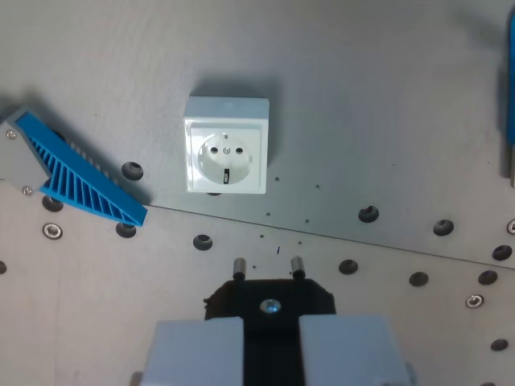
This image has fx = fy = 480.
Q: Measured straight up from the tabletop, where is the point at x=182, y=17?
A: 0.000 m
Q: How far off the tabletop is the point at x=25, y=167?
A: 0.037 m
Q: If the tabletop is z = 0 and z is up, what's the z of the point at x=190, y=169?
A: 0.044 m
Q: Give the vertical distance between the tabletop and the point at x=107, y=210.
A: 0.028 m
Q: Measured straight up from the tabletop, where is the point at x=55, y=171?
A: 0.030 m
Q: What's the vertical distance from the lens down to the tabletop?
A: 0.358 m
